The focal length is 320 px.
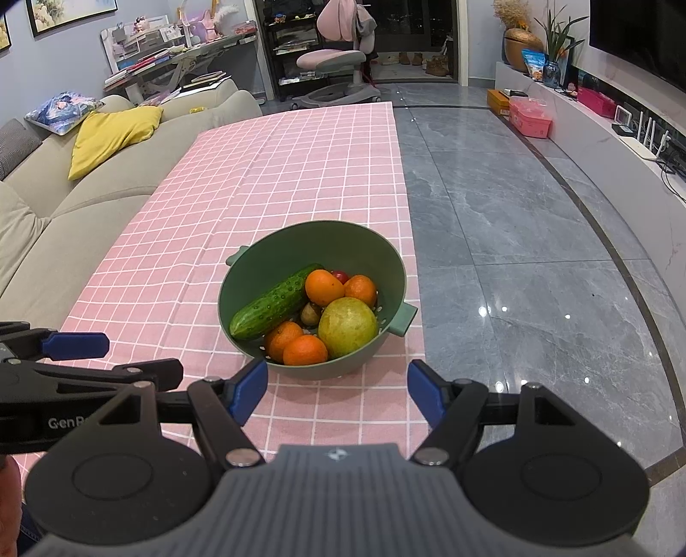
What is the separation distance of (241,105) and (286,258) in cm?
133.7

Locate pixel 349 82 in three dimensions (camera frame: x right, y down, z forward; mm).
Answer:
(93, -1571, 2085)

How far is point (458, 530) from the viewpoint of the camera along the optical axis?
0.119 ft

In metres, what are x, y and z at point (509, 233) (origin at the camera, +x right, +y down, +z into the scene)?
(0.600, -0.194, 0.996)

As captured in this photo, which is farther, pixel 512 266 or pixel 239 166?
pixel 512 266

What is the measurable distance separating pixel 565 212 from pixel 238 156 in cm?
121.3

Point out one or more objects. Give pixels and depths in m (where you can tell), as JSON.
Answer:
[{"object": "yellow cushion", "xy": [114, 137], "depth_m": 1.001}, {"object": "beige sofa", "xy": [64, 202]}, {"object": "cucumber", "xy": [275, 302], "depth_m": 0.328}, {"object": "bowl", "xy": [343, 240], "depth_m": 0.384}, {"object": "large yellow-green round fruit", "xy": [347, 328], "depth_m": 0.301}, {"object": "small brown fruit", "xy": [310, 314], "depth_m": 0.364}]

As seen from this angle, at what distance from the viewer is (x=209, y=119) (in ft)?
3.626

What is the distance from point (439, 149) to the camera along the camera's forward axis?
1440mm

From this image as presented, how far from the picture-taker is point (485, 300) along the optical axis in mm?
840

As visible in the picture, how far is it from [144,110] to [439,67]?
2716 millimetres

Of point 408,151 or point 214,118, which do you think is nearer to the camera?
point 214,118

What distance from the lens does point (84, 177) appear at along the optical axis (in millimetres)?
971

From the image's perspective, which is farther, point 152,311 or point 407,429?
point 152,311

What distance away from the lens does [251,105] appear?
142.8 centimetres

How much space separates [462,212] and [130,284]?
3.493 feet

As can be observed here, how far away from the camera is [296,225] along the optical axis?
1.251ft

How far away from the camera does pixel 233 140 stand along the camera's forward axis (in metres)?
0.839
